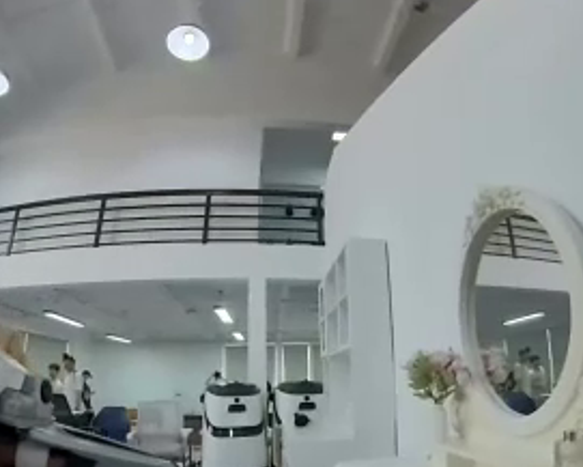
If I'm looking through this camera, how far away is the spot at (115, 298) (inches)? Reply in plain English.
The camera sees the spot at (115, 298) at a depth of 169 in.
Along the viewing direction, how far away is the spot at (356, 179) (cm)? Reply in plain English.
The depth of the spot at (356, 179) is 272 cm.
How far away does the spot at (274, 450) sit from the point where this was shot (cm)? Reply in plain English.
From the viewpoint of this photo, the spot at (274, 450) is 242 cm away.
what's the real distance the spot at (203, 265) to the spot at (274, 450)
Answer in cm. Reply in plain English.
The segment joining the spot at (203, 265) and the spot at (274, 450) has a length of 228 cm.
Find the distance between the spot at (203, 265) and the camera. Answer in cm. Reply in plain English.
From the viewpoint of this photo, the spot at (203, 265) is 390 cm away.
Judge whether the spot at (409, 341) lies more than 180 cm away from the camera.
no
